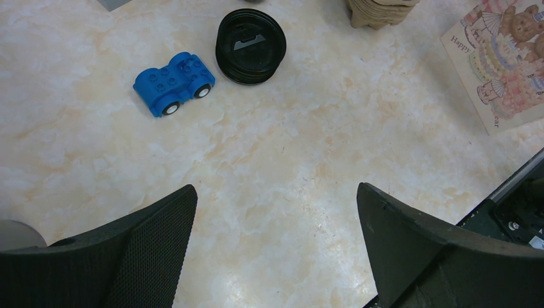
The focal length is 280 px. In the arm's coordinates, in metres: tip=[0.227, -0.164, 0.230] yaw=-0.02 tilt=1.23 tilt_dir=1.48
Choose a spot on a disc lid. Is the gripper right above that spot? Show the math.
Disc lid: pixel (250, 45)
Spot straight below the gripper: (239, 228)
Gap right in the picture: about -0.003 m
Gap up in the picture: about 0.236 m
Picture right, in the arm's axes = (cos(yaw), sin(yaw)) = (cos(-0.02), sin(-0.02)) = (1.000, -0.020)
Picture up, in the arm's axes = (-sin(yaw), cos(yaw)) = (0.020, 1.000)
Move = gap right * picture right + gap up * picture up = -0.003 * (1.000, -0.020) + 0.236 * (0.020, 1.000) = (0.002, 0.236) m
Target = tip + move = (0.227, -0.164) + (0.002, 0.236) = (0.229, 0.072) m
Distance to move = sqrt(0.002^2 + 0.236^2) = 0.236 m
Lined up (within 0.02 m)? 0.236 >= 0.02, so no
